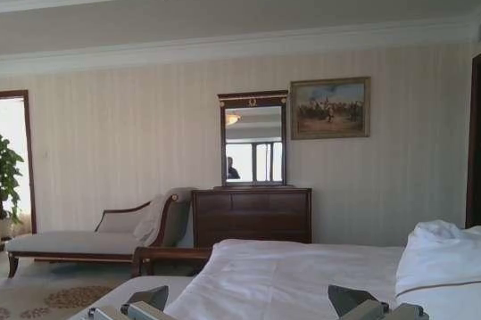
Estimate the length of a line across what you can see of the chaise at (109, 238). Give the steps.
Real size ≈ 190.5 cm
Edge pixels: (10, 269), (188, 214)
Size in pixels = √((188 - 10)² + (269 - 214)²) = 186 px
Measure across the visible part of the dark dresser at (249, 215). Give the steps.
Real size ≈ 113.8 cm
Edge pixels: (192, 218), (311, 213)
Size in pixels = √((311 - 192)² + (218 - 213)²) = 119 px
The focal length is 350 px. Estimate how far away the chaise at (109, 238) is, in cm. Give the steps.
Distance = focal length · real size / size in pixels = 350 · 190.5 / 186 = 358.5 cm
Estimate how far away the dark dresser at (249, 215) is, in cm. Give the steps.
Distance = focal length · real size / size in pixels = 350 · 113.8 / 119 = 334.7 cm
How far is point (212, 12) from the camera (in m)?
3.143
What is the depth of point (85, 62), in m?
3.963
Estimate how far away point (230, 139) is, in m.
3.759
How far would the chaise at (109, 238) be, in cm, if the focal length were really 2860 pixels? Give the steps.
Distance = focal length · real size / size in pixels = 2860 · 190.5 / 186 = 2929.2 cm
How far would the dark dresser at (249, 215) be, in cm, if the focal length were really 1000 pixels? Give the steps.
Distance = focal length · real size / size in pixels = 1000 · 113.8 / 119 = 956.3 cm
